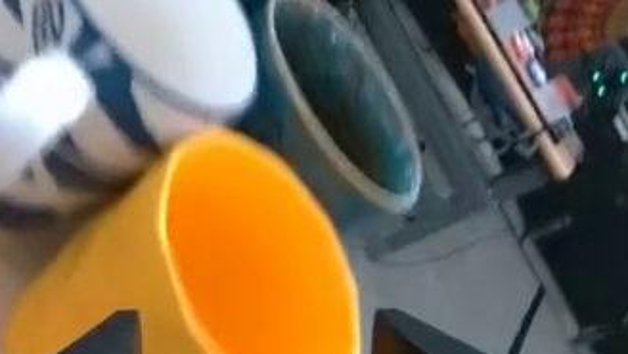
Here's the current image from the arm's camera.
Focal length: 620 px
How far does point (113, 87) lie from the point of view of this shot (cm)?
That's 16.0cm.
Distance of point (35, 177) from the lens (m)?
0.184m from the camera.
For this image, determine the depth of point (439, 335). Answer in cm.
Point (439, 335) sits about 9.4cm away.
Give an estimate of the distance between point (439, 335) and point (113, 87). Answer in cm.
approx 10.8cm
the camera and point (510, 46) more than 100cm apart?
Yes.
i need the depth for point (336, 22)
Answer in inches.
Around 11.4in.
